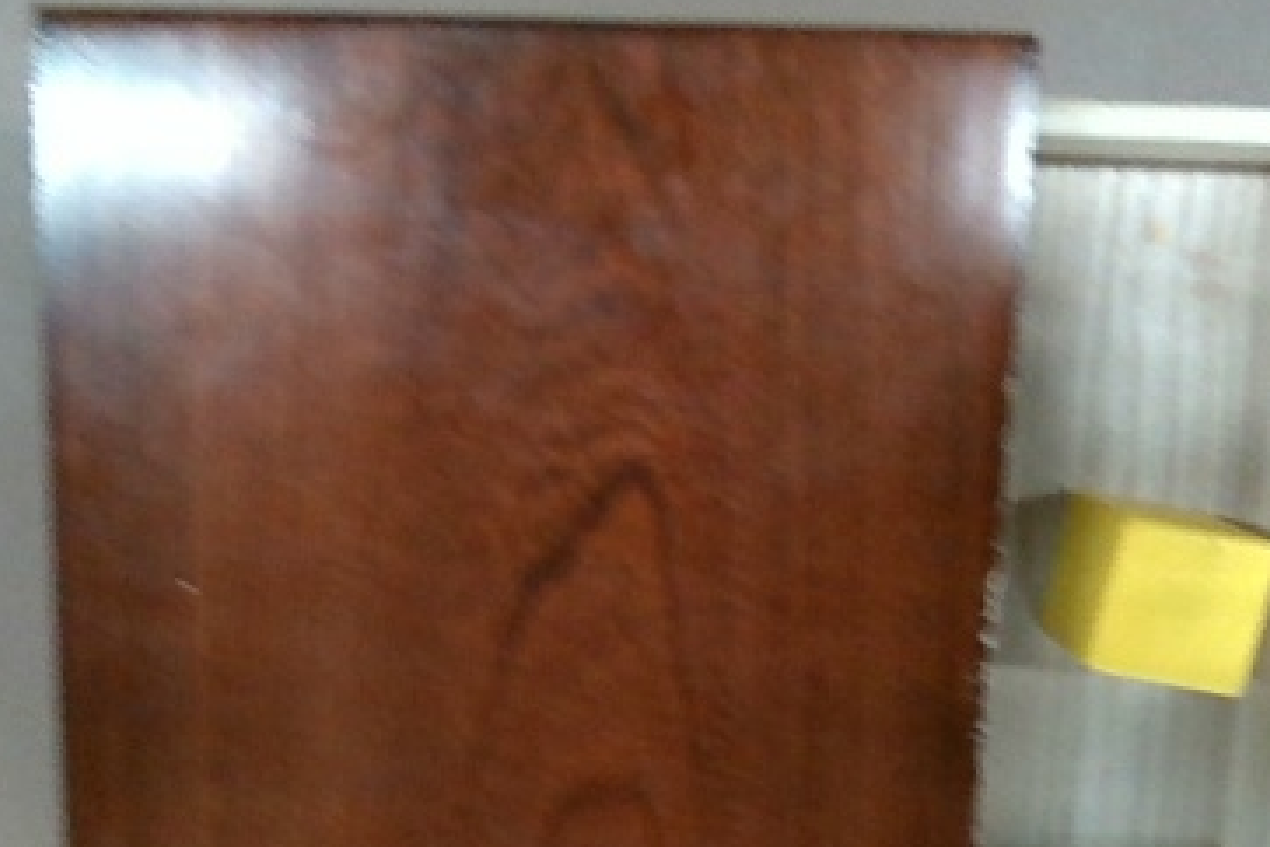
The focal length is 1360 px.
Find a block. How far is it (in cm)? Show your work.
Position in the image: (1159, 593)
Edge pixels: (1140, 677), (1178, 513)
Size in the image = √((1178 − 1140)² + (677 − 513)²) = 168 px
True size ≈ 5.1 cm
Depth = focal length × true size ÷ size in the image = 1360 × 5.1 ÷ 168 = 41.3 cm
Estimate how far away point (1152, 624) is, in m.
0.410
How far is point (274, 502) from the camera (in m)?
0.365
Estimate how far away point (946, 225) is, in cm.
35.2
